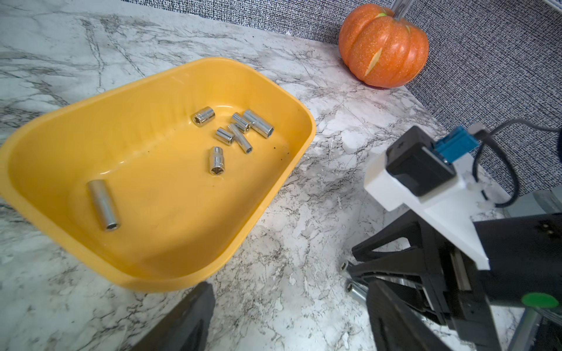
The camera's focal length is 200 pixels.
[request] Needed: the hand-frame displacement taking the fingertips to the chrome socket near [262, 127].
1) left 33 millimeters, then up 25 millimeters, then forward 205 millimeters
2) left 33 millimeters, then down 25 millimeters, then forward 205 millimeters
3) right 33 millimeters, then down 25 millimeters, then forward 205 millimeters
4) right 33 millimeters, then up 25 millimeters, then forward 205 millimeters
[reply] 1
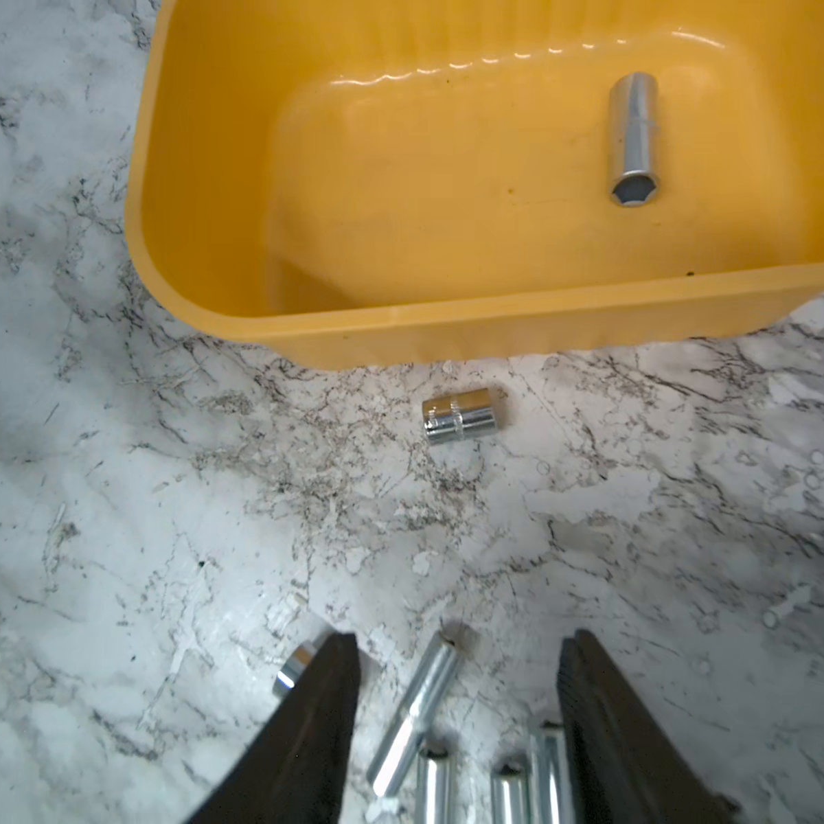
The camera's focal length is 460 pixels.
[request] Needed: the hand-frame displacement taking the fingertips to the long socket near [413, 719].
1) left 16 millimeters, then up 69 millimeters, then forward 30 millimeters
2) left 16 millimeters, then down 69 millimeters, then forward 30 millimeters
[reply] 2
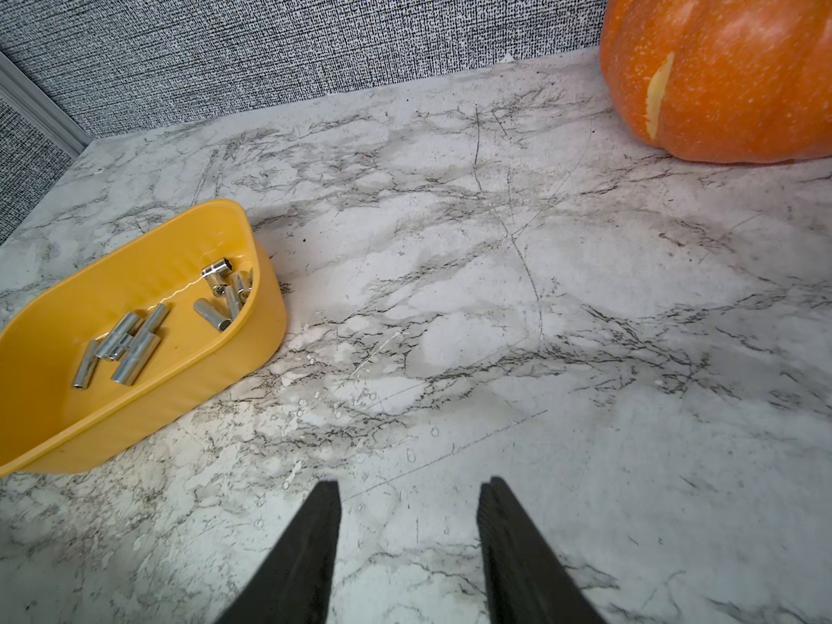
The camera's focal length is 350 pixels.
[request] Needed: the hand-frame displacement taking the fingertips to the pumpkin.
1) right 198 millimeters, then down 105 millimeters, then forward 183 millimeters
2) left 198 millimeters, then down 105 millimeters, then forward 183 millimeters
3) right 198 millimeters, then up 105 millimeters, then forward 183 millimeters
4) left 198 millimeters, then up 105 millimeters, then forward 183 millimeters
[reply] 3
